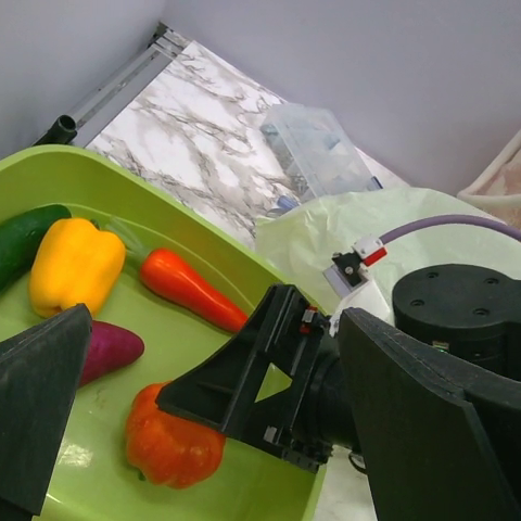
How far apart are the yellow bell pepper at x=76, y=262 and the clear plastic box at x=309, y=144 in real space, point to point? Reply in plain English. I'd say 43.4 centimetres.
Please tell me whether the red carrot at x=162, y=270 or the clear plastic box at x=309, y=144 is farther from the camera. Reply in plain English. The clear plastic box sits farther back.
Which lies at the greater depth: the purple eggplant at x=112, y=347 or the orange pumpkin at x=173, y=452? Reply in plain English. The purple eggplant sits farther back.
